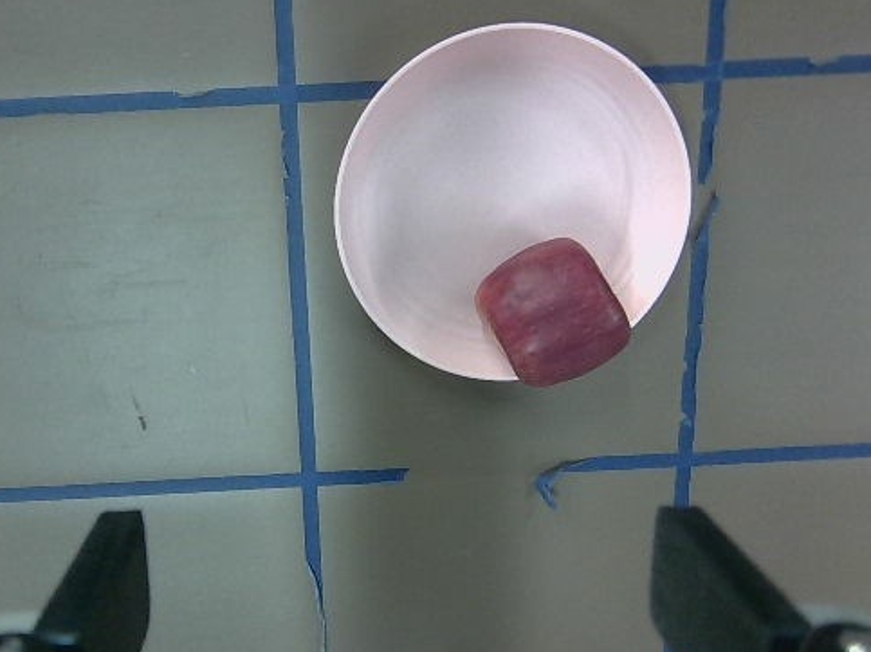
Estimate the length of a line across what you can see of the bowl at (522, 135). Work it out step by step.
Physical span ~ 19.5 cm
Opposite edges: (345, 270), (675, 120)
Span in pixels = sqrt((675 - 345)**2 + (270 - 120)**2) = 362 px
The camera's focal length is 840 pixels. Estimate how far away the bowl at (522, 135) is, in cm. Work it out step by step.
Depth = focal length * physical span / span in pixels = 840 * 19.5 / 362 = 45.2 cm
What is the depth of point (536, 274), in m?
0.438
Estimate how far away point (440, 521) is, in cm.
54.5
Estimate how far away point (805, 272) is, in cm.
50.5
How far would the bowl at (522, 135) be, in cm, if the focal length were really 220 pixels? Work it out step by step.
Depth = focal length * physical span / span in pixels = 220 * 19.5 / 362 = 11.9 cm
